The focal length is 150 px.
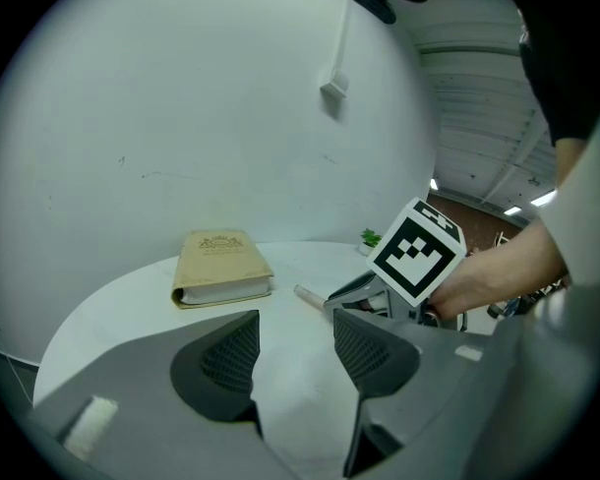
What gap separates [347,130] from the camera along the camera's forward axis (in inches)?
18.94

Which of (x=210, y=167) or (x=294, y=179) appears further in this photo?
(x=294, y=179)

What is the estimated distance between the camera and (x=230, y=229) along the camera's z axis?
40.1cm

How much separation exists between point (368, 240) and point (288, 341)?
0.474m

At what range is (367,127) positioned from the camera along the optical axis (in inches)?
20.76

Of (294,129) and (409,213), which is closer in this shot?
(409,213)

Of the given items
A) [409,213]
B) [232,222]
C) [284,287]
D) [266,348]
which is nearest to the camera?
[409,213]

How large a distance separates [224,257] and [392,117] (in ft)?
3.320

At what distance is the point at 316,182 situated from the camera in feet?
1.647

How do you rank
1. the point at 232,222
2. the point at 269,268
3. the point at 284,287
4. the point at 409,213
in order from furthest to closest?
the point at 232,222 > the point at 284,287 > the point at 269,268 > the point at 409,213

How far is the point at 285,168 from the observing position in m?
0.421

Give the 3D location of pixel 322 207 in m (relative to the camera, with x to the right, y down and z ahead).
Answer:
(0.085, -0.128, 0.563)

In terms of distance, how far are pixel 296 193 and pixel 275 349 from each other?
42.9cm

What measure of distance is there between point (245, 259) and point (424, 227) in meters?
0.279

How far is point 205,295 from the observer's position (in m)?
0.200

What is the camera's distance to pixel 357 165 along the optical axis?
0.584m

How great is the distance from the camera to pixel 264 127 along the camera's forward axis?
0.336 metres

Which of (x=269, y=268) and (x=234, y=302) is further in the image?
(x=269, y=268)

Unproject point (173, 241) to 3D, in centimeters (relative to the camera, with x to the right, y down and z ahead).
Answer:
(-32.9, 0.3, 31.8)

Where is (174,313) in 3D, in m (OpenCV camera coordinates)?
(-0.190, 0.111, 0.171)

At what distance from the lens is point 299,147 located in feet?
1.358

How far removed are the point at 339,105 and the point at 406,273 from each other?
603 mm

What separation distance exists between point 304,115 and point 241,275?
47.6cm
